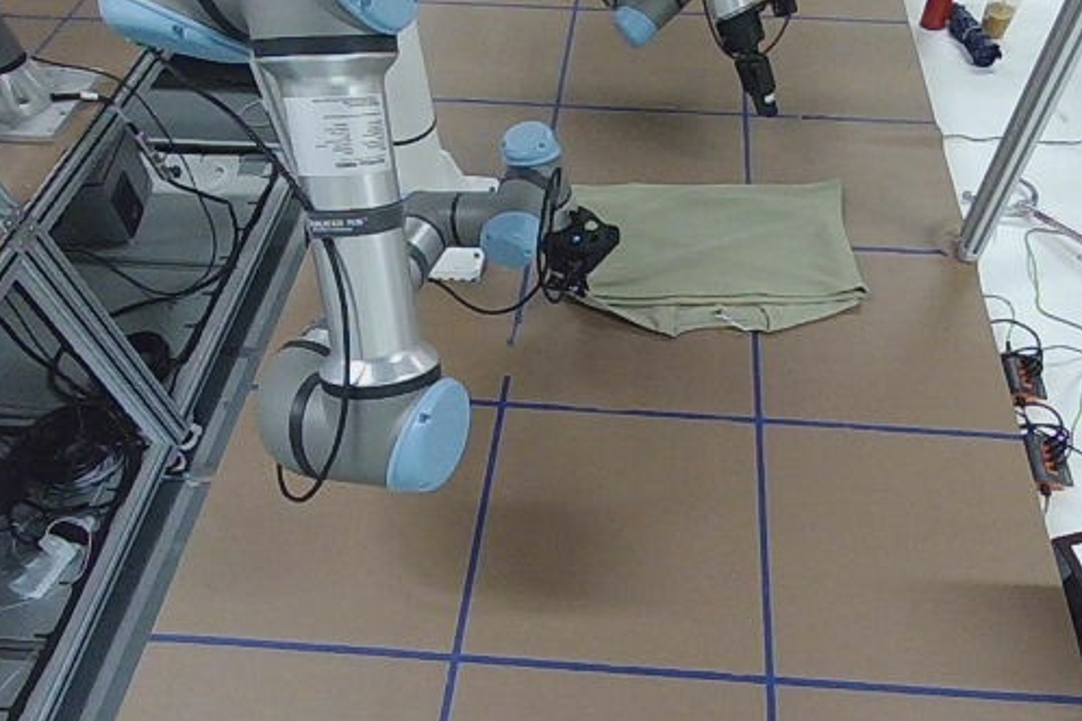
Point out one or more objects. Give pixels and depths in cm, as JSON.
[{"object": "green long-sleeve shirt", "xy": [685, 257], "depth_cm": 143.0}, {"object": "folded dark blue umbrella", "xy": [980, 48], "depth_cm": 197.3}, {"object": "white reacher grabber stick", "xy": [1022, 207], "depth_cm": 167.4}]
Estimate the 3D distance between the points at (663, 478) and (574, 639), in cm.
27.4
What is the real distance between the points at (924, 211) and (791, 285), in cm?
34.5
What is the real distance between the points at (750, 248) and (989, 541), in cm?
64.5
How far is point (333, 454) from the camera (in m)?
0.78
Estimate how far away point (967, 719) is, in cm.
97.7
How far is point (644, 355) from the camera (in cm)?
131.1
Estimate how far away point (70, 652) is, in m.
1.76
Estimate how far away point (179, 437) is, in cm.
211.9
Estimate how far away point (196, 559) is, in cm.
110.0
